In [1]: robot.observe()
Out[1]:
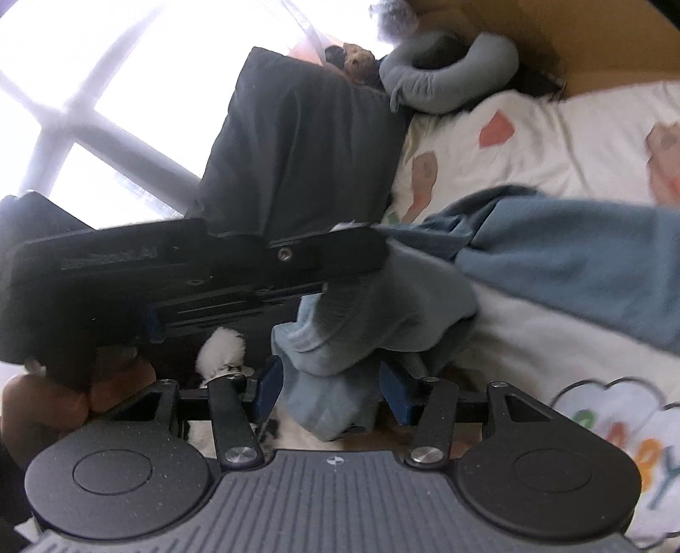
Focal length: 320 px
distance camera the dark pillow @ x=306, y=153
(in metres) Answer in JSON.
{"value_m": 0.636}

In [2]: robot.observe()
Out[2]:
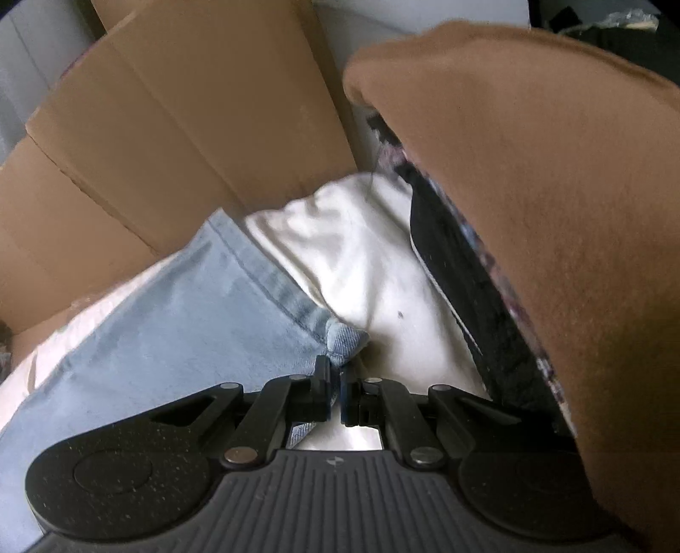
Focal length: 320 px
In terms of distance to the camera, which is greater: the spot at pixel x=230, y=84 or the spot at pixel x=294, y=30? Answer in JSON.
{"value": "spot at pixel x=230, y=84"}

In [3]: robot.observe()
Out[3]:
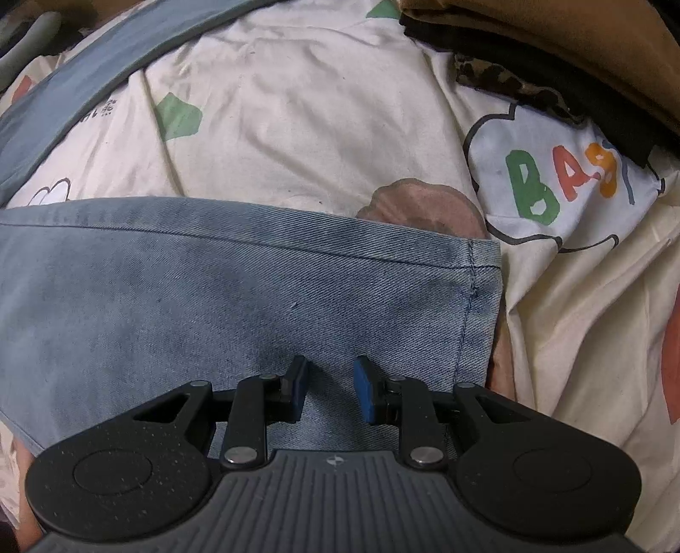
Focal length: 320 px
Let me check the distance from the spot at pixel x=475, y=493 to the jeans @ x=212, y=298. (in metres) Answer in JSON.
{"value_m": 0.157}

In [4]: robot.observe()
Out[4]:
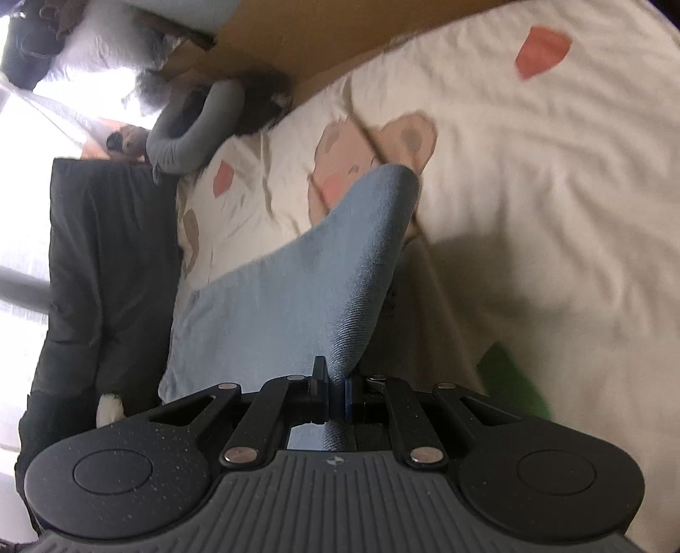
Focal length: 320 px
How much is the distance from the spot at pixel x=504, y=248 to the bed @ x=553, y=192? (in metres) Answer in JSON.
{"value_m": 0.053}

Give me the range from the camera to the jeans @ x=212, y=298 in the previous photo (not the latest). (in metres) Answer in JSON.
{"value_m": 0.166}

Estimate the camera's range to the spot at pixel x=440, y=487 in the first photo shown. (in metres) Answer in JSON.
{"value_m": 0.049}

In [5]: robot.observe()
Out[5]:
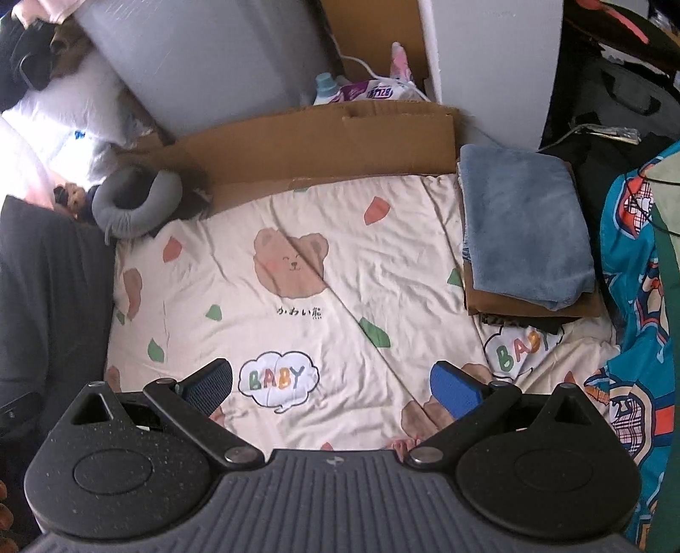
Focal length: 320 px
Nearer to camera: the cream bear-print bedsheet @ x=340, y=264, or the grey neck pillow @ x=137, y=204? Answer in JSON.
{"value": "cream bear-print bedsheet"}

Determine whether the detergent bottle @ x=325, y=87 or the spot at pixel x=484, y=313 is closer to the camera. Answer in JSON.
{"value": "spot at pixel x=484, y=313"}

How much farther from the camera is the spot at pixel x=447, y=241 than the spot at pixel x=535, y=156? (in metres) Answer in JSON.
{"value_m": 0.140}

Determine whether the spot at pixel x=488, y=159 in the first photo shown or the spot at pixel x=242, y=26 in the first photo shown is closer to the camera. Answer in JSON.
{"value": "spot at pixel x=488, y=159 in the first photo shown"}

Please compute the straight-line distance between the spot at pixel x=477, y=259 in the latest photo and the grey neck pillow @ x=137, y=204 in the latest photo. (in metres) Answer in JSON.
{"value_m": 0.940}

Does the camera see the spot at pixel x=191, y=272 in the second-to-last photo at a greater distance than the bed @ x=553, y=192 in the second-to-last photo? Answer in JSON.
{"value": true}

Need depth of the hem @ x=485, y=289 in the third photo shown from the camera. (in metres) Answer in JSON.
{"value_m": 0.140}

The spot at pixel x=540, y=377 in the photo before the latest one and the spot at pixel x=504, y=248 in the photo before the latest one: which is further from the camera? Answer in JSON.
{"value": "spot at pixel x=504, y=248 in the photo before the latest one"}

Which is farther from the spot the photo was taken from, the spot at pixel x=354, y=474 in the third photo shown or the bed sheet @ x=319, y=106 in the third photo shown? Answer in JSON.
{"value": "bed sheet @ x=319, y=106 in the third photo shown"}

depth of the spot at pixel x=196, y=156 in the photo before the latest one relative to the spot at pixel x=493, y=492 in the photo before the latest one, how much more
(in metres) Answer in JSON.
{"value_m": 0.558}

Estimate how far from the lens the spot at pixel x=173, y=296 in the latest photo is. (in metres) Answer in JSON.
{"value_m": 0.786}

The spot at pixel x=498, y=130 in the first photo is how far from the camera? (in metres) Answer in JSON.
{"value_m": 0.432}

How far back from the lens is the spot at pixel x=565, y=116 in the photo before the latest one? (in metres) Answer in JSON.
{"value_m": 0.159}

